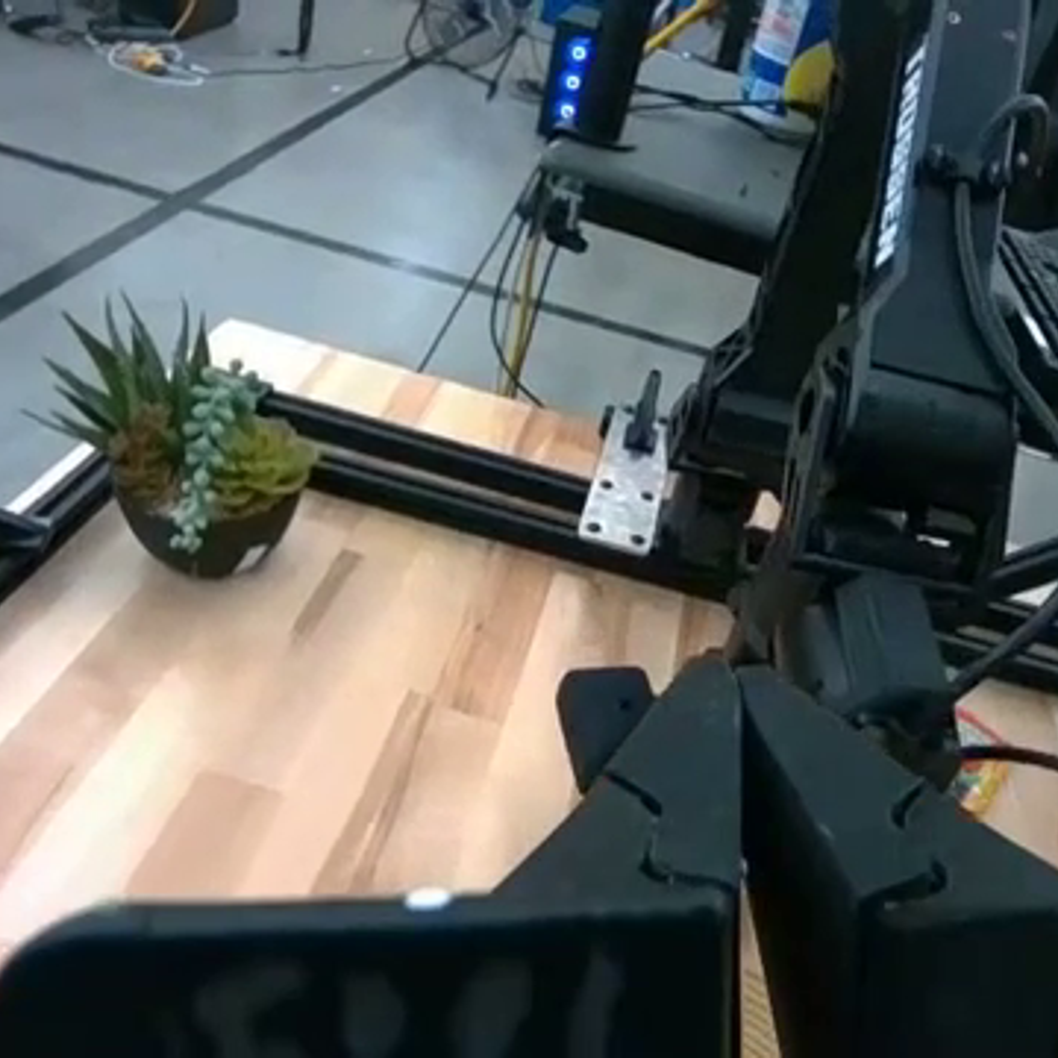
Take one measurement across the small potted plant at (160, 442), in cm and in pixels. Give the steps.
Physical size ≈ 9.1 cm
Opposite edges: (113, 482), (246, 371)
Size in the image = √((246 - 113)² + (482 - 371)²) = 173 px
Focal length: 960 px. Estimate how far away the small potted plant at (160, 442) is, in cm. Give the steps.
Depth = focal length × physical size / size in the image = 960 × 9.1 / 173 = 50.5 cm
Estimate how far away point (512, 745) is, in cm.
51.3
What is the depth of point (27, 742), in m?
0.440
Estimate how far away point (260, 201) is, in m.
2.941
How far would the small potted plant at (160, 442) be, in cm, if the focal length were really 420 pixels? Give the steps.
Depth = focal length × physical size / size in the image = 420 × 9.1 / 173 = 22.1 cm
